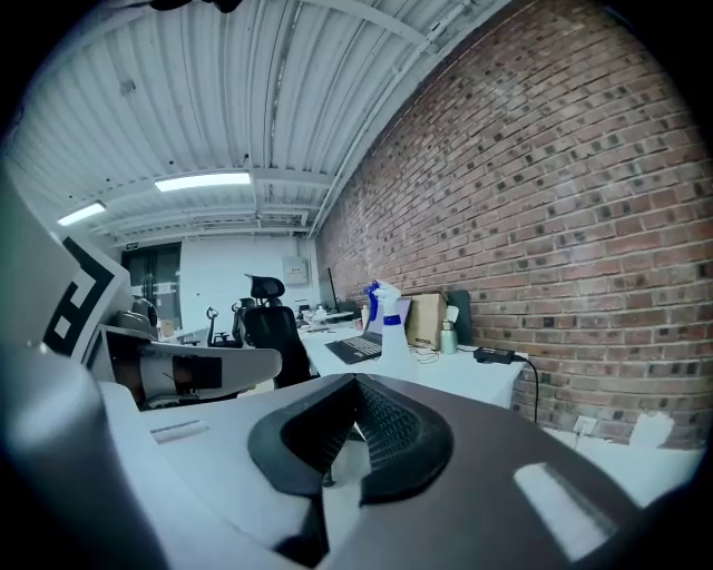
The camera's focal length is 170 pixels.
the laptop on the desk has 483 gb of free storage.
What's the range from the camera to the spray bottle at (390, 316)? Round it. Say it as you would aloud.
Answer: twelve inches
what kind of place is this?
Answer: an office with a brick wall
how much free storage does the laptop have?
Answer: the laptop has 483 gb of free storage.
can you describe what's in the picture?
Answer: a fisheye view past a gripper with black fingers shows a white desk with a laptop, a spray bottle and other items next to a brick wall, with a black office chair nearby and a white corrugated ceiling above.
